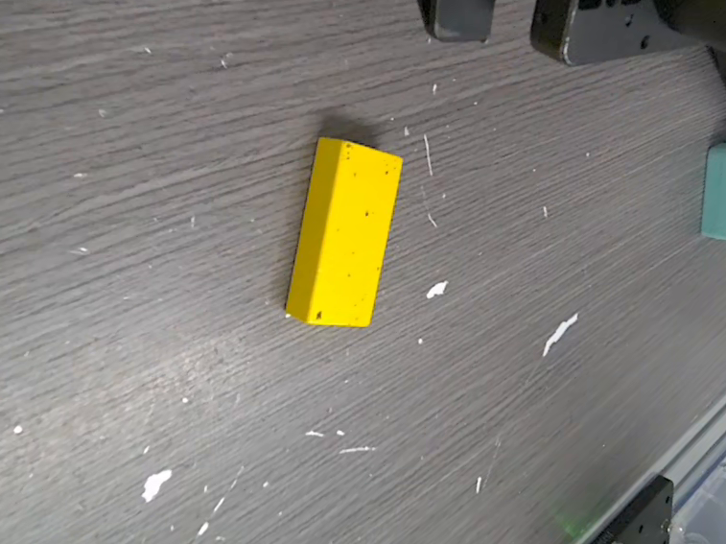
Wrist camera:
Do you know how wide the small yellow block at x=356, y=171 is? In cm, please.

3.2 centimetres.

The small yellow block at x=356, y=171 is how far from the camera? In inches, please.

8.9 inches.

